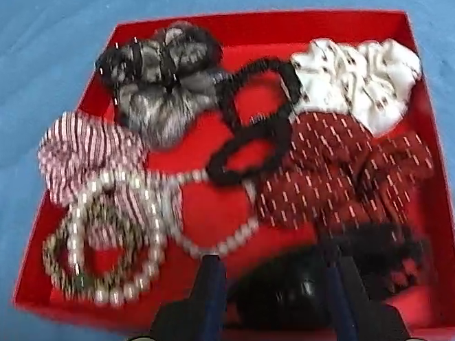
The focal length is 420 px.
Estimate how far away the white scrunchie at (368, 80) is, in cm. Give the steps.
Physical span: about 7.1 cm
Edge pixels: (302, 86), (413, 87)
Span in pixels = sqrt((413 - 302)^2 + (87 - 86)^2) = 111 px
Depth = focal length * physical span / span in pixels = 420 * 7.1 / 111 = 26.9 cm
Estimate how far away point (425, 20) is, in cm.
34.8
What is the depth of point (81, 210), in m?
0.22
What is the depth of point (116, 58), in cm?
27.6
